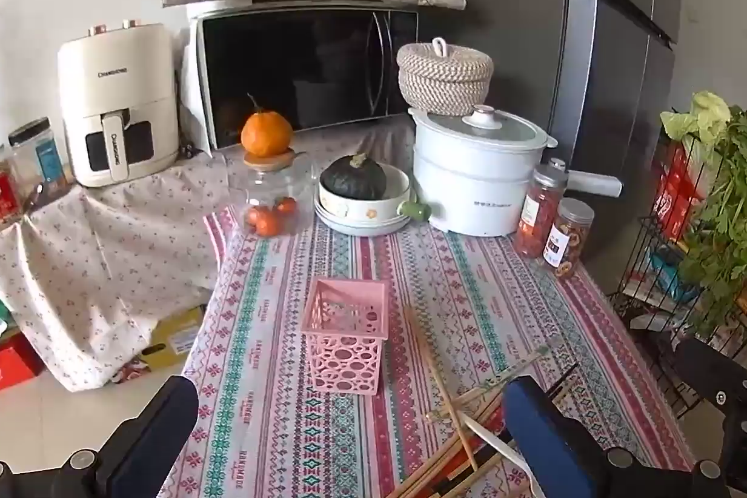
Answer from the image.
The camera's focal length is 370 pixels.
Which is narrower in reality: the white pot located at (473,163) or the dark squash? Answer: The dark squash.
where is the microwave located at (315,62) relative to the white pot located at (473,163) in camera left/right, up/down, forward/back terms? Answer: Left 25.4 cm, up 23.6 cm and forward 10.1 cm.
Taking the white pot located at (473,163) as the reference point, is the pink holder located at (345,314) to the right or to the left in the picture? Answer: Left.
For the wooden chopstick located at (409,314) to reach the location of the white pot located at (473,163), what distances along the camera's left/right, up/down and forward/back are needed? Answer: Right 10.7 cm, up 21.9 cm and forward 4.2 cm.
